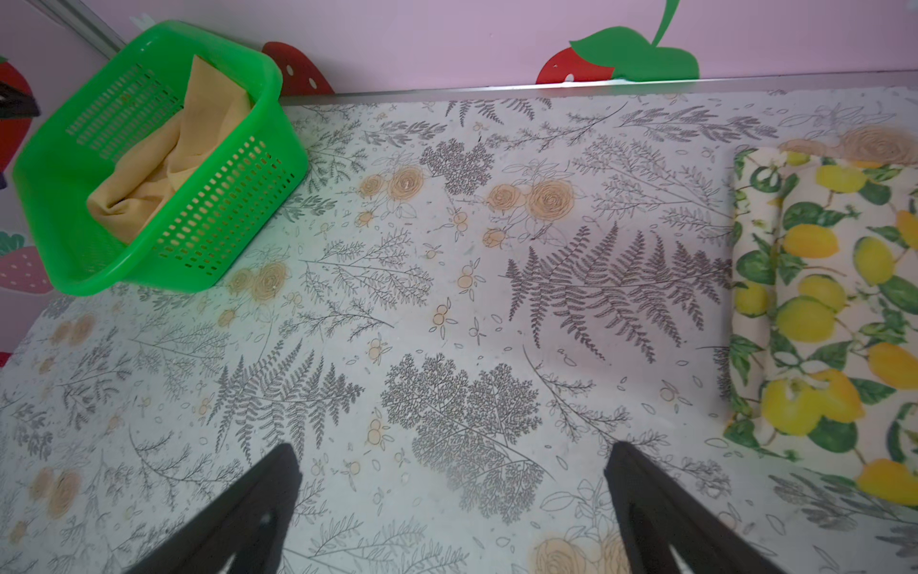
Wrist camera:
<question>If you faced the camera, which of your ears, left or right, would be farther from the green basket at (208, 222)?</question>
<answer>left</answer>
<question>Mirror this picture across its horizontal midline: is the lemon cloth at (824, 341) now left or right of centre?</question>
<answer>right</answer>
